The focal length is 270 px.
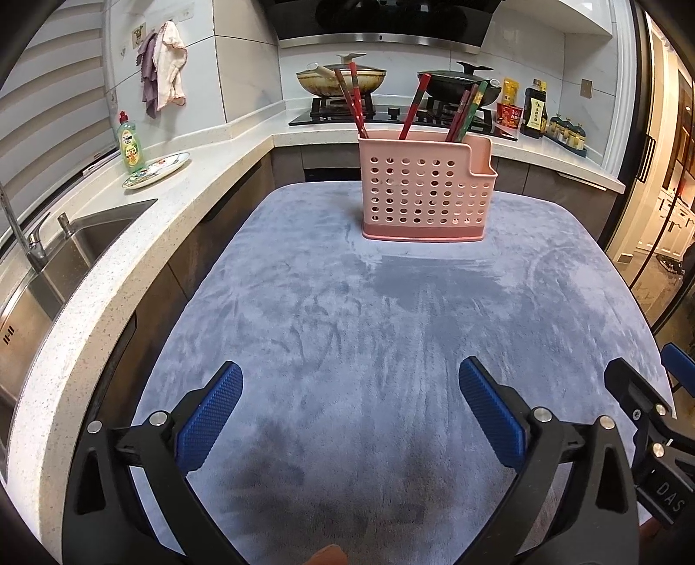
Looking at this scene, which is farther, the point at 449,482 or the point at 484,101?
the point at 484,101

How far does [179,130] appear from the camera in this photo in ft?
2.077

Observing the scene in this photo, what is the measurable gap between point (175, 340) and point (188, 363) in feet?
0.140

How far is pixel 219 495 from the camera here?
0.146 m

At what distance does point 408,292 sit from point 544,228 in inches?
12.65

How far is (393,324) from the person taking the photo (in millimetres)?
267

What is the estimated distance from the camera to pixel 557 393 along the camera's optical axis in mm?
186

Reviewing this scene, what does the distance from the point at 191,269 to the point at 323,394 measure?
1.081 ft

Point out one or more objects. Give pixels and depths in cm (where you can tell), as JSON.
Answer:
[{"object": "white counter", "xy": [130, 244], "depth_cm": 29.0}, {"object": "plate", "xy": [157, 170], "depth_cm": 51.7}, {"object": "sink", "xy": [48, 270]}, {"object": "pink perforated utensil holder", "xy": [426, 191], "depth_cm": 31.5}, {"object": "dish-soap bottle", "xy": [130, 144]}, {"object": "grey-blue cloth-covered table", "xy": [348, 330], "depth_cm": 26.5}]

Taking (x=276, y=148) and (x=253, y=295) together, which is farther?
(x=276, y=148)

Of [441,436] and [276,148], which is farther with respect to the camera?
[276,148]

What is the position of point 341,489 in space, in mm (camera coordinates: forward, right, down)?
(158, -5, 156)

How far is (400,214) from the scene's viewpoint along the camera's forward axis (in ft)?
1.129

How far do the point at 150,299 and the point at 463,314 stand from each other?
40.1 centimetres

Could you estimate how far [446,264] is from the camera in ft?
1.080

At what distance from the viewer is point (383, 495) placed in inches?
5.98

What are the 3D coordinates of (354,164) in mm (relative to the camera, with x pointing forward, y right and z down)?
(721, 17, -339)

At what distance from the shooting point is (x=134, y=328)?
250 mm
